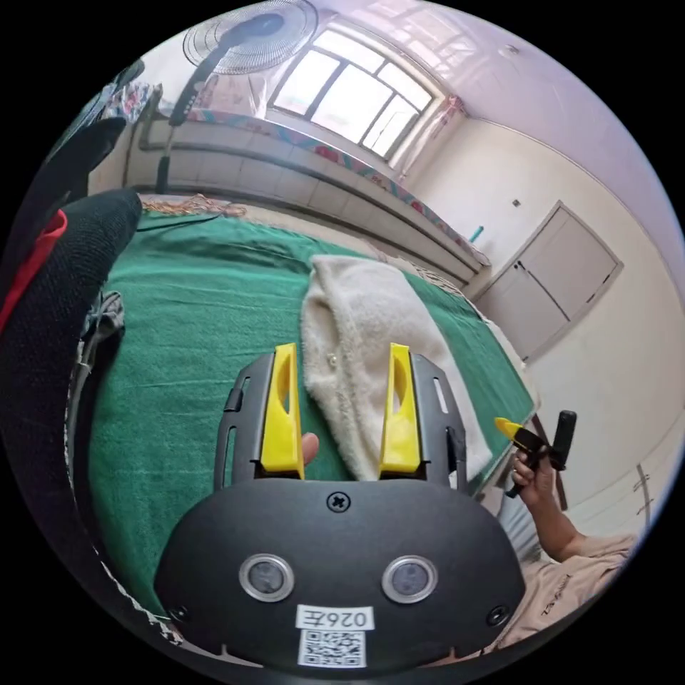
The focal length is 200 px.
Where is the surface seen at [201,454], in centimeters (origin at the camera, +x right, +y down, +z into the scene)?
(-14.8, 10.7, 15.9)

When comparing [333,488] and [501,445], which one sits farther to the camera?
[501,445]

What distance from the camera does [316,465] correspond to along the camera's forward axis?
208mm

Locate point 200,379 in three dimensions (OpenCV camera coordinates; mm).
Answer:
(-173, 35, 203)

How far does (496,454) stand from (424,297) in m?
0.55

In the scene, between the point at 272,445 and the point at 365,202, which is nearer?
the point at 272,445

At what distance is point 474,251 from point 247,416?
248.2cm

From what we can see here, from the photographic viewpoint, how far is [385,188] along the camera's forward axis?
101.3cm

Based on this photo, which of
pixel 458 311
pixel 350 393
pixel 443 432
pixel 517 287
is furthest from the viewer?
pixel 517 287

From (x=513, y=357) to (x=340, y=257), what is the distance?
1099mm

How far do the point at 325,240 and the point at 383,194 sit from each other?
32.70 inches

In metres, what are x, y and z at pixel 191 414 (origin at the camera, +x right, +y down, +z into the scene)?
(-0.169, 0.071, 0.175)

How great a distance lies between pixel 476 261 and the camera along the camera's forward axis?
193.8cm

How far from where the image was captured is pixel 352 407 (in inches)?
9.78

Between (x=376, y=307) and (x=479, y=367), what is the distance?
1.626ft

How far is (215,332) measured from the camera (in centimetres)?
24.5

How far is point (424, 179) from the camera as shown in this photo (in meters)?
2.50

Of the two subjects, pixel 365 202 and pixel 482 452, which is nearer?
pixel 482 452

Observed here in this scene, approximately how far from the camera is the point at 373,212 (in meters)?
1.15

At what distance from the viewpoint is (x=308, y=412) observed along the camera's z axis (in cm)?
24.4

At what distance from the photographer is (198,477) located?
14.4cm

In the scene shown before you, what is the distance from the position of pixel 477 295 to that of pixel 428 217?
1410 millimetres

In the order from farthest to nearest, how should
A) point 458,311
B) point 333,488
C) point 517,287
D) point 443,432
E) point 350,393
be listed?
1. point 517,287
2. point 458,311
3. point 350,393
4. point 443,432
5. point 333,488
